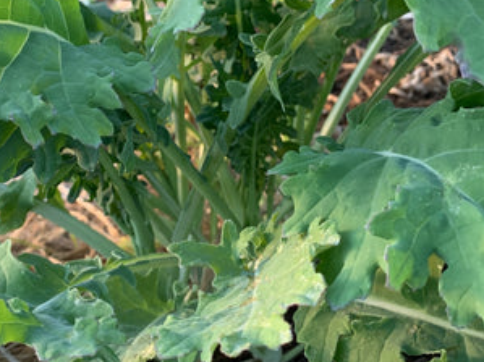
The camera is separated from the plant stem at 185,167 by 0.922 m.
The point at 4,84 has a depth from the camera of 0.794 m.
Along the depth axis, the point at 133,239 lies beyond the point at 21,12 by 0.196 m.
